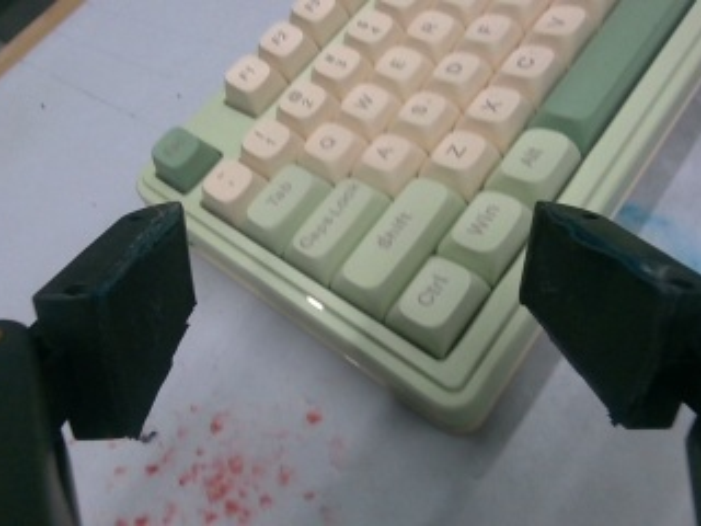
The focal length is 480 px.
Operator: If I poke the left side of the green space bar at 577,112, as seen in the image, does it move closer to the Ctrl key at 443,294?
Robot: no
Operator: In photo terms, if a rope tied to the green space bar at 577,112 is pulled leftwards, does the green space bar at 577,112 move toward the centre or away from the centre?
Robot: toward the centre
